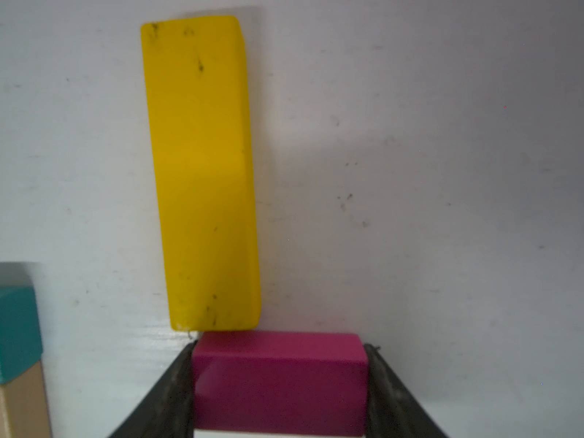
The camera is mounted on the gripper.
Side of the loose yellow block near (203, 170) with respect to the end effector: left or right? left
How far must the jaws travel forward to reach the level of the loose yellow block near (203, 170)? 12 millimeters
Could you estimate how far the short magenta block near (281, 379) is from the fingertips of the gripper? 17 millimeters
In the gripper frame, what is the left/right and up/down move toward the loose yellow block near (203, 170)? 27 millimeters left; 66 millimeters up
